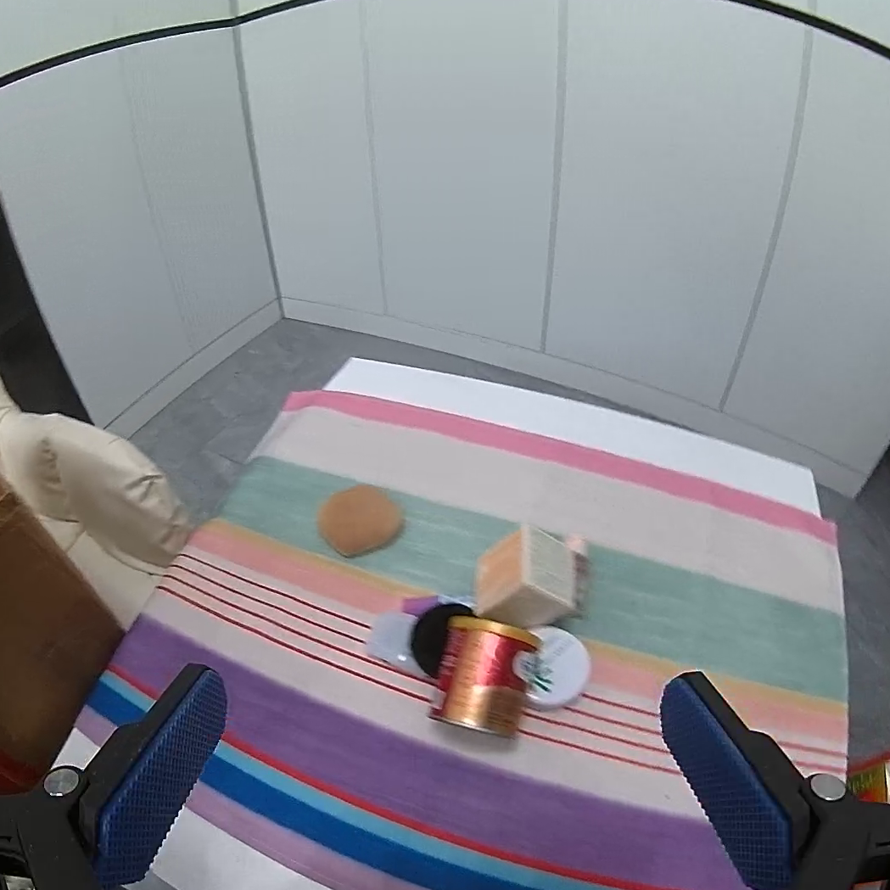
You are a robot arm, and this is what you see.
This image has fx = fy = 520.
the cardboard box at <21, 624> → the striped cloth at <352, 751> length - 0.242 meters.
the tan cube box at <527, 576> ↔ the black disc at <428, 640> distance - 0.074 meters.
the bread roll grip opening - 0.070 meters.
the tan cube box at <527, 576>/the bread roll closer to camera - The tan cube box.
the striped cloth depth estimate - 0.307 meters.
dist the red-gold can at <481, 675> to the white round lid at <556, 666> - 0.070 meters.
